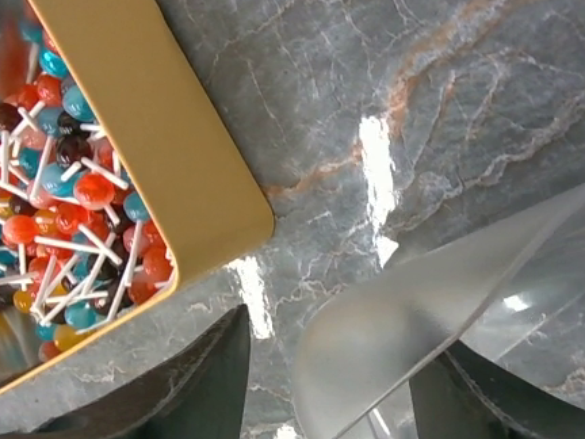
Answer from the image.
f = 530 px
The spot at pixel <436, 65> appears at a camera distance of 0.153 m.
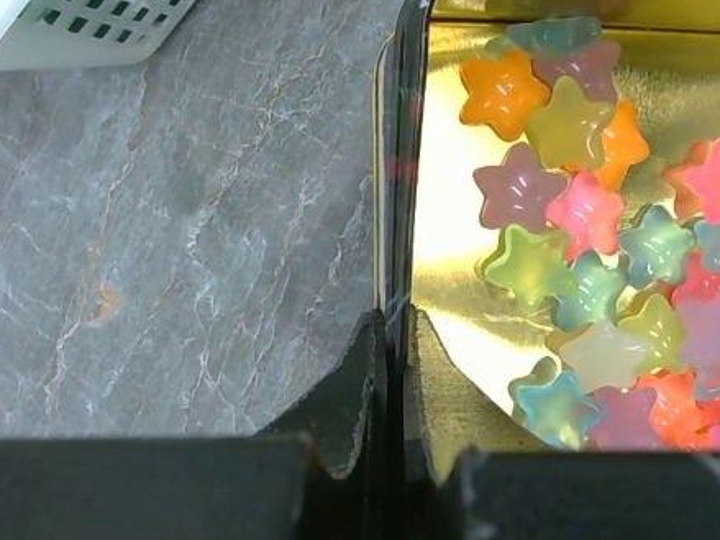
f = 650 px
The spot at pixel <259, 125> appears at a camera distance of 0.260 m.
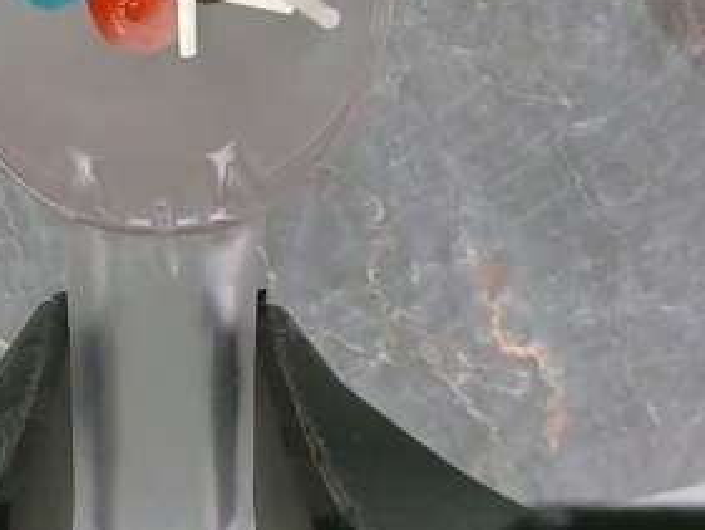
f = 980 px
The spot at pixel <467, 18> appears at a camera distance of 0.285 m.
